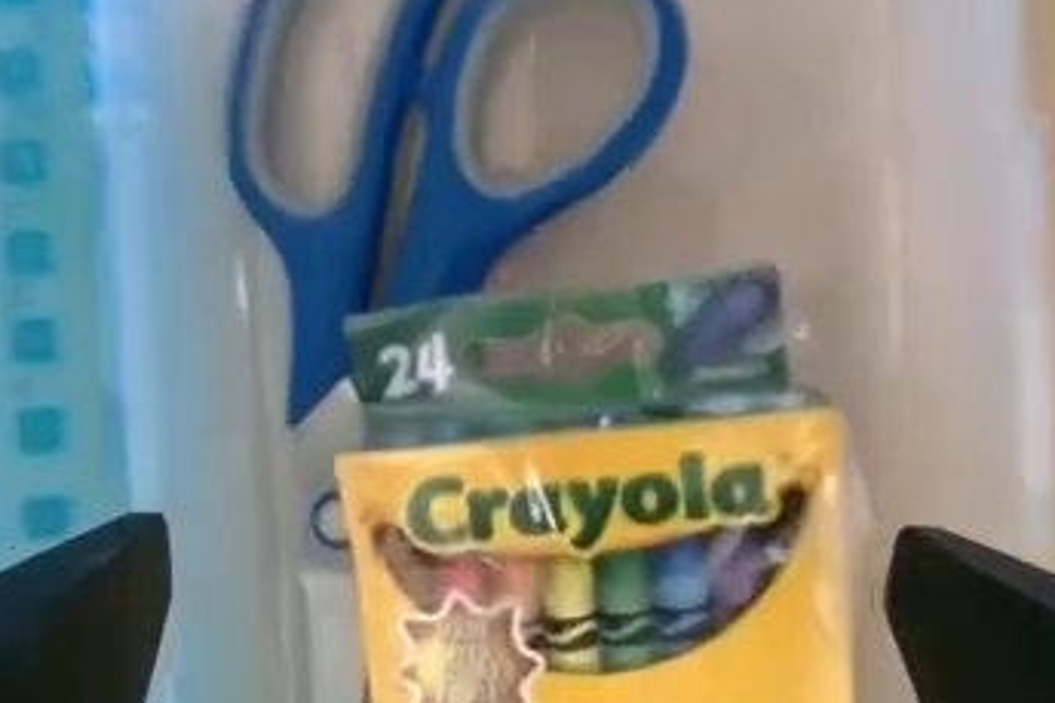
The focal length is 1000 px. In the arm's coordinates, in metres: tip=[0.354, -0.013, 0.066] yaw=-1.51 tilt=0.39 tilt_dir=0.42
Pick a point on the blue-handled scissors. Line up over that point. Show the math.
Blue-handled scissors: at (433, 99)
Where the gripper would land: (545, 539)
Error right in the picture ≈ -0.020 m
Error up in the picture ≈ 0.072 m
Picture right, in the arm's axes = (cos(yaw), sin(yaw)) = (cos(-1.51), sin(-1.51)) = (0.061, -0.998)
Picture up, in the arm's axes = (-sin(yaw), cos(yaw)) = (0.998, 0.061)
Move = error right × picture right + error up × picture up = -0.020 × (0.061, -0.998) + 0.072 × (0.998, 0.061) = (0.071, 0.024) m
Target = tip + move = (0.354, -0.013) + (0.071, 0.024) = (0.425, 0.011) m
Length of the move = √(0.071² + 0.024²) = 0.075 m
Lined up already (within 0.02 m)? 0.075 ≥ 0.02, so no
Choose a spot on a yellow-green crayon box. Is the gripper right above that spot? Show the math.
Yellow-green crayon box: at (602, 640)
Where the gripper would land: (545, 539)
Error right in the picture ≈ 0.008 m
Error up in the picture ≈ -0.015 m
Picture right, in the arm's axes = (cos(yaw), sin(yaw)) = (cos(-1.51), sin(-1.51)) = (0.061, -0.998)
Picture up, in the arm's axes = (-sin(yaw), cos(yaw)) = (0.998, 0.061)
Move = error right × picture right + error up × picture up = 0.008 × (0.061, -0.998) + (-0.015) × (0.998, 0.061) = (-0.014, -0.009) m
Target = tip + move = (0.354, -0.013) + (-0.014, -0.009) = (0.340, -0.022) m
Length of the move = √((-0.014)² + (-0.009)²) = 0.017 m
Lined up (within 0.02 m)? 0.017 < 0.02, so yes
